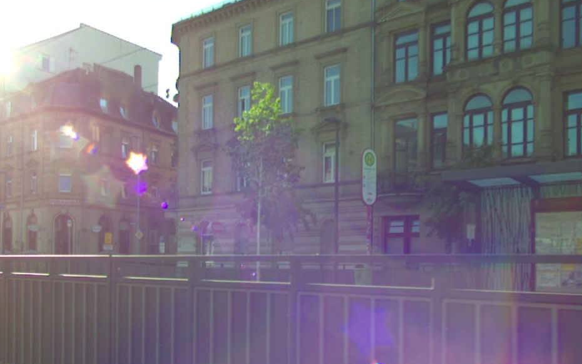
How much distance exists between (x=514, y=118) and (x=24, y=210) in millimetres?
39091

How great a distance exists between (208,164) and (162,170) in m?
20.9

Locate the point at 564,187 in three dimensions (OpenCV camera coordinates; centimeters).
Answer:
(547, 15, 1336)

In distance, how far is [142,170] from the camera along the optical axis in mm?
55206

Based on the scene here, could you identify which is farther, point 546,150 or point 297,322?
point 546,150

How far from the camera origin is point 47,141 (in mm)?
48271

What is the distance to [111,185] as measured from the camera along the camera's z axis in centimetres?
5163

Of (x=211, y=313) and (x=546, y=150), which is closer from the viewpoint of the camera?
(x=211, y=313)

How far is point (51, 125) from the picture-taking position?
159 feet

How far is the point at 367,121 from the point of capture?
31.2 meters

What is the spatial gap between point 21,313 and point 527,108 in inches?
970

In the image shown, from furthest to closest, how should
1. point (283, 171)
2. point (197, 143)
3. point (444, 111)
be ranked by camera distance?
point (197, 143), point (444, 111), point (283, 171)

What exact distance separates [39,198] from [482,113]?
3546cm

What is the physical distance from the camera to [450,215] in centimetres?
2306

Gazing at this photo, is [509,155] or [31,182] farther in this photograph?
[31,182]

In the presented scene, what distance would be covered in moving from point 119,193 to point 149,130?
682 centimetres

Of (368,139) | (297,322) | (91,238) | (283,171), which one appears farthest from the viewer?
(91,238)

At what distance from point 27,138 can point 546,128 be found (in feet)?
132

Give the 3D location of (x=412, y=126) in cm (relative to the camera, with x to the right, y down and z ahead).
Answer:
(552, -244, 3016)

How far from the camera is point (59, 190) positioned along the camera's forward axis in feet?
159

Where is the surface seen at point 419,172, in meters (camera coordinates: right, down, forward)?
(5.66, -0.36, 28.97)

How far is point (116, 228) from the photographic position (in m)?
51.8

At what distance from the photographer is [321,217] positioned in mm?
32160
